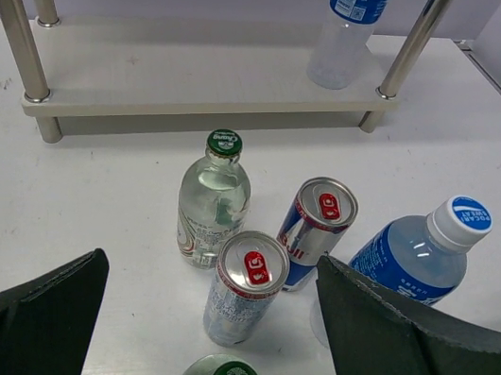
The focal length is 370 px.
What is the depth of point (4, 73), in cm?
53.8
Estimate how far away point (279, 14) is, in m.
0.689
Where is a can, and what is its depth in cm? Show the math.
Pixel: (246, 284)
Edges: (213, 279), (273, 299)
Span in the image = √((273 - 213)² + (299 - 279)²) = 63 px
Physical span ≈ 4.6 cm
Depth = focal length · physical span / span in the image = 370 · 4.6 / 63 = 27.0 cm
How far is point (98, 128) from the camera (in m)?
0.500
